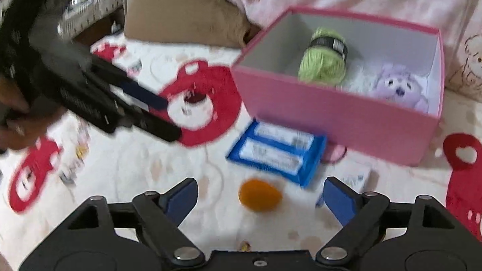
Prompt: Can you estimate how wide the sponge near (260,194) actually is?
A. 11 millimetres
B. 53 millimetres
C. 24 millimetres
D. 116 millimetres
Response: B

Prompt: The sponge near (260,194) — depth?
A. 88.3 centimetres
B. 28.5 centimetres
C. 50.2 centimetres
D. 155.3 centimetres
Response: B

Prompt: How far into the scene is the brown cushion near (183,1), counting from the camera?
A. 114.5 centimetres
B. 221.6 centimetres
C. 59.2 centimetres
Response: C

